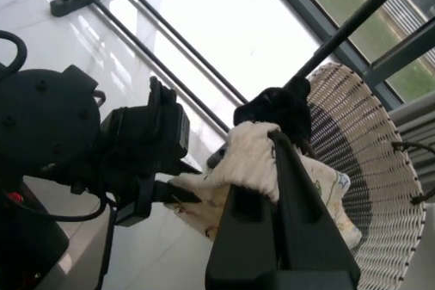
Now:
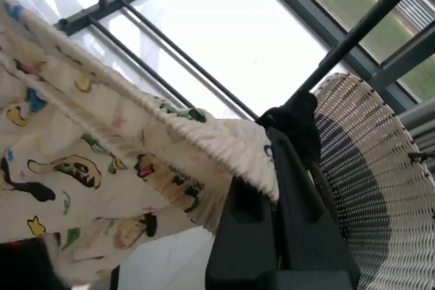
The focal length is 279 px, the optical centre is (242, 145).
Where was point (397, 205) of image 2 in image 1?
[379, 191]
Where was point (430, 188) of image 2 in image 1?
[409, 174]
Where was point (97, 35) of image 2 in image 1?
[98, 15]
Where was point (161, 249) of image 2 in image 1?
[151, 225]
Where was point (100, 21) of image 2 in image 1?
[101, 1]
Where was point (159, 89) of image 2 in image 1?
[155, 71]
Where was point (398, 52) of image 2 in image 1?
[388, 52]
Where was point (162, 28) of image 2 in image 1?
[162, 13]
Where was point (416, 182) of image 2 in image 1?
[397, 169]
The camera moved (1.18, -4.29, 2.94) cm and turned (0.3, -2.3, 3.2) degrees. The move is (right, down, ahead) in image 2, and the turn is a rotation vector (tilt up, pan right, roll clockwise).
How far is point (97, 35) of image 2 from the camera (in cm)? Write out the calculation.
Match in image 1: (98, 15)
Lens distortion: small
With the camera's turn undone = (98, 15) rotated by (-0.3, 2.3, -3.2) degrees = (105, 27)
Parallax in x = 105 - 97 = 8 px, too small to triangulate
Depth ≈ 94.8 cm
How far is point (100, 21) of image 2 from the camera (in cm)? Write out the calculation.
Match in image 1: (101, 1)
Lens distortion: small
With the camera's turn undone = (101, 1) rotated by (-0.3, 2.3, -3.2) degrees = (108, 13)
Parallax in x = 108 - 100 = 8 px, too small to triangulate
Depth ≈ 97.1 cm
